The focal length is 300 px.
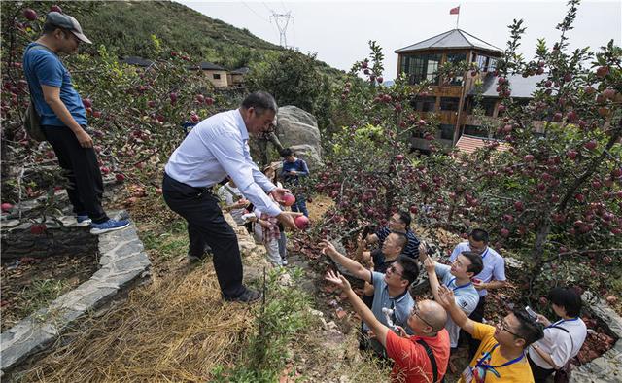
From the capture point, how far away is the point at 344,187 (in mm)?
4121

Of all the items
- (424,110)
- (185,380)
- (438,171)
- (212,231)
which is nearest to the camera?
(185,380)

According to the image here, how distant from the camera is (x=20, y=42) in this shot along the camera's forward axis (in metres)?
3.43

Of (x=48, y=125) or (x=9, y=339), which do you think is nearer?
(x=9, y=339)

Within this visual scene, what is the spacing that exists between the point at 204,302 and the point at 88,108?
9.33ft

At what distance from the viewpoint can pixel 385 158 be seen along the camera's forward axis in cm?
451

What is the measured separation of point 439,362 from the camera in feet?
6.81

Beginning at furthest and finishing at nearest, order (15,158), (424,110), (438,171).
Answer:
(424,110), (438,171), (15,158)

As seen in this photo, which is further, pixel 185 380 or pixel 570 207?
pixel 570 207

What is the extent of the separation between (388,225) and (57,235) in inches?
156

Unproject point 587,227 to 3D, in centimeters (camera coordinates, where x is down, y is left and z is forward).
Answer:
(40, -302, 325)

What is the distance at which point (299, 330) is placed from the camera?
8.05 feet

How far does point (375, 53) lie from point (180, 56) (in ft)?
9.19

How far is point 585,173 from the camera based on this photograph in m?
3.15

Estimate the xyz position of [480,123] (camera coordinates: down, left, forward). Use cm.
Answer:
(-117, -295, 518)

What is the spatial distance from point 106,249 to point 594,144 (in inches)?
193

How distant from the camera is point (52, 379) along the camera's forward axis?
183cm

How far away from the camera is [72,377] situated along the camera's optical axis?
1862 mm

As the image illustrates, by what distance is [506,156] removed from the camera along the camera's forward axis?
4324 millimetres

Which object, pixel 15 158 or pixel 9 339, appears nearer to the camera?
pixel 9 339

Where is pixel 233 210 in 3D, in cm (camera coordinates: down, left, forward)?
(28, 115, 443)

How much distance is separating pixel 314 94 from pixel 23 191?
11.6 metres

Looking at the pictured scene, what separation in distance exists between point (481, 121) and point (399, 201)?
226 cm
